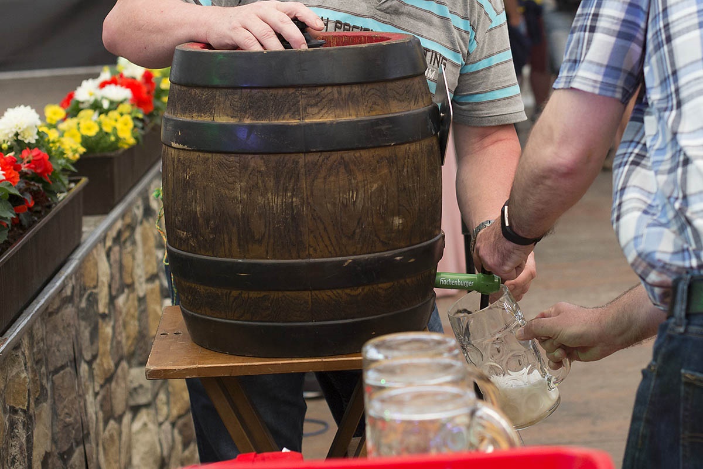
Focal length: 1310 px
**Check which of the wooden barrel located at (302, 196) and the empty glass mug located at (433, 422) is farther from the camera.**
The wooden barrel.

**What would you say the width of the wooden barrel located at (302, 196) is?**
0.39 m.

